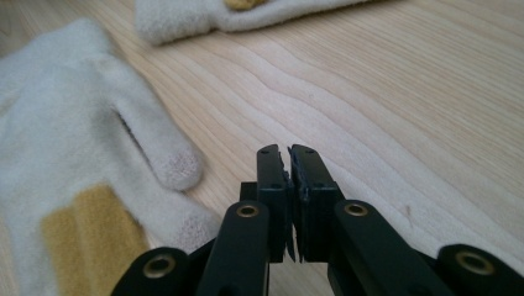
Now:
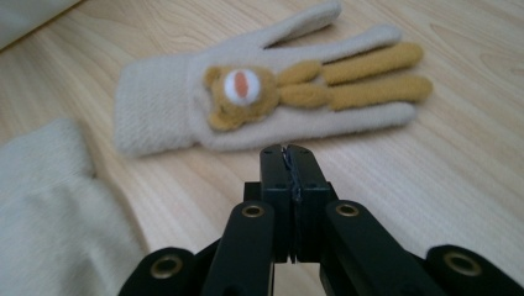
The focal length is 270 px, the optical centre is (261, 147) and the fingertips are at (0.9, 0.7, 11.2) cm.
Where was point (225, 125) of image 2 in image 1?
[239, 2]
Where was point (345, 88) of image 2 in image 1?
out of view
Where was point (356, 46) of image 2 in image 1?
out of view
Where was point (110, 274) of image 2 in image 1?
[136, 117]
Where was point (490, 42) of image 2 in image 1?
out of view
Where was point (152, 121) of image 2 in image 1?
[171, 3]
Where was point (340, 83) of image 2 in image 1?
out of view
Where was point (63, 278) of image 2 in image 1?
[93, 118]
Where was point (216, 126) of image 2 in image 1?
[231, 2]
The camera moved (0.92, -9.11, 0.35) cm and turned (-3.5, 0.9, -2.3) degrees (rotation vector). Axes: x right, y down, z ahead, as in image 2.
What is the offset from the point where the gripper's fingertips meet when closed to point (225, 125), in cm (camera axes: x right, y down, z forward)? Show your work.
Match in image 1: (239, 2)
Lens distortion: small
Without the rotation = (239, 2) rotated by (3.5, -0.9, 2.3) degrees = (240, -21)
Parallax in y = -21 − 125 = -146 px
Pixels from centre = -21 − 147 = -168 px
Depth = (focal length × move down − pixels from centre × move ahead) / parallax = (270 × (-9.11) − (-168) × 0.35) / (-146) = (-2459.7 − (-58.8)) / (-146) = -2400.9 / (-146) = 16.4 cm
Right of the camera = (x − centre x) × depth / focal length = (225 − 261) × 16.4 / 270 = -2.2 cm
Down from the camera = (y − centre y) × depth / focal length = (125 − 147) × 16.4 / 270 = -1.3 cm
From the fingertips = (right, down, depth) − fingertips = (-2.2, -1.3, 16.4) − (0.9, 0.7, 11.2) = (-3.1, -2.0, 5.2) cm
Between the fingers? no
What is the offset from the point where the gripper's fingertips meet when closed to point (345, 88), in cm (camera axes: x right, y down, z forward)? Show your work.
Match in image 1: out of view, so can't triangulate
Depth ≈ 16.7 cm
Right of the camera = (x − centre x) × depth / focal length = (345 − 261) × 16.7 / 270 = 5.2 cm
Down from the camera = (y − centre y) × depth / focal length = (88 − 147) × 16.7 / 270 = -3.6 cm
From the fingertips = (right, down, depth) − fingertips = (5.2, -3.6, 16.7) − (0.9, 0.7, 11.2) = (4.3, -4.3, 5.5) cm
Between the fingers? no
